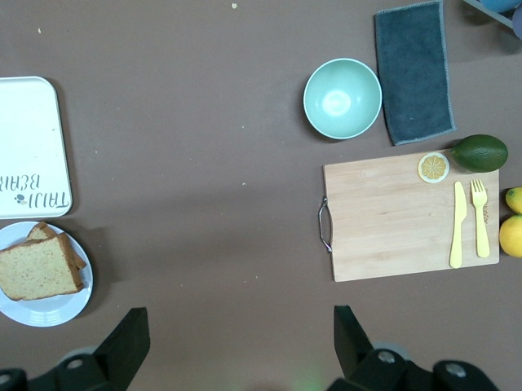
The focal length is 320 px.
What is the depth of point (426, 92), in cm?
57.7
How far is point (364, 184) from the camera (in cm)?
60.1
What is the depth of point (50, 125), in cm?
59.1
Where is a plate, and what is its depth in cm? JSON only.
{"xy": [57, 309], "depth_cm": 63.5}
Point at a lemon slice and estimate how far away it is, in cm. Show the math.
Pixel: (434, 164)
Edge pixels: (418, 167), (449, 167)
Apparent size = 449 - 418 = 31 px
Real size ≈ 5.9 cm
Depth = focal length * real size / apparent size = 320 * 5.9 / 31 = 60.9 cm
